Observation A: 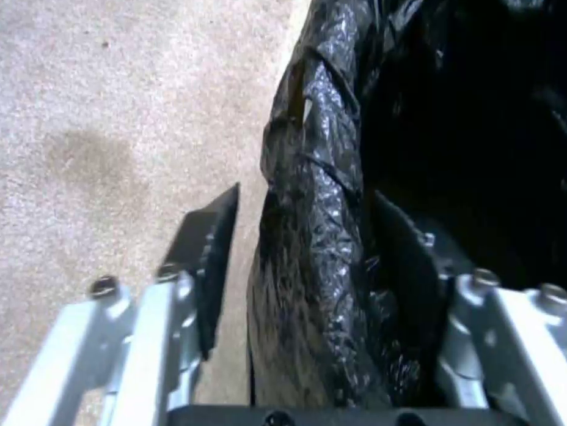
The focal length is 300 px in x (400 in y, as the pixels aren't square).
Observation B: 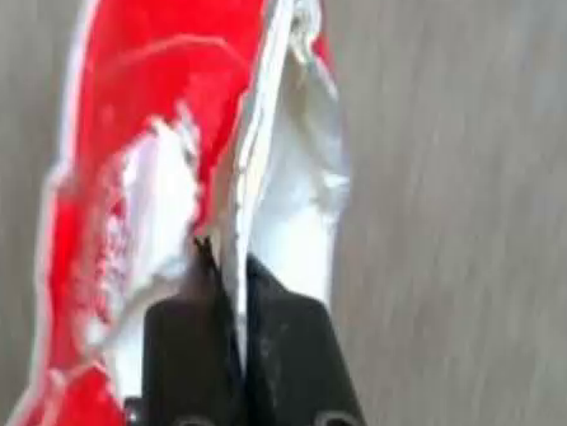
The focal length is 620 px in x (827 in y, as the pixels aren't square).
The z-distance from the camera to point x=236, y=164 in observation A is 39.4 cm.
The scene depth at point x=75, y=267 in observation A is 30.5 cm.
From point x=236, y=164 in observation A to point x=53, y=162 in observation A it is 20.3 cm.
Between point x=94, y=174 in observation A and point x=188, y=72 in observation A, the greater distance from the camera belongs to point x=188, y=72 in observation A.
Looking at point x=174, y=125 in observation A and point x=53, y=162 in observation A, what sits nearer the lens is point x=53, y=162 in observation A.
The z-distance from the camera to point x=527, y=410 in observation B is 30.5 cm.
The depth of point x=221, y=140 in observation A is 39.5 cm.
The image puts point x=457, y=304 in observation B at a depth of 31.9 cm.
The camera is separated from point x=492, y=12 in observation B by 42.6 cm.
